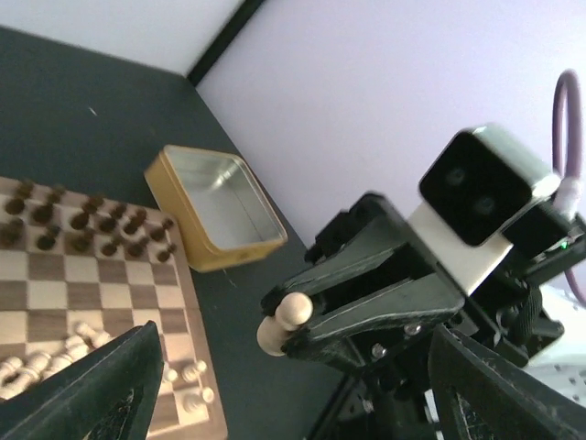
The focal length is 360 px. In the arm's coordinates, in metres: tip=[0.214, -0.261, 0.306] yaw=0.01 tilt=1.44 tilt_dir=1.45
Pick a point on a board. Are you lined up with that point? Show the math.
Board: at (58, 288)
Going straight down, the gripper lands: below the picture
Error right in the picture ~ -0.048 m
Error up in the picture ~ 0.169 m
Picture right, in the arm's axes = (cos(yaw), sin(yaw)) = (cos(0.01), sin(0.01)) = (1.000, 0.010)
Picture up, in the arm's axes = (-sin(yaw), cos(yaw)) = (-0.010, 1.000)
Move = error right * picture right + error up * picture up = -0.048 * (1.000, 0.010) + 0.169 * (-0.010, 1.000) = (-0.050, 0.169) m
Goal = tip + move = (0.214, -0.261) + (-0.050, 0.169) = (0.164, -0.092) m
Length of the move = sqrt((-0.050)**2 + 0.169**2) = 0.176 m
Lined up (within 0.02 m)? 0.176 >= 0.02, so no
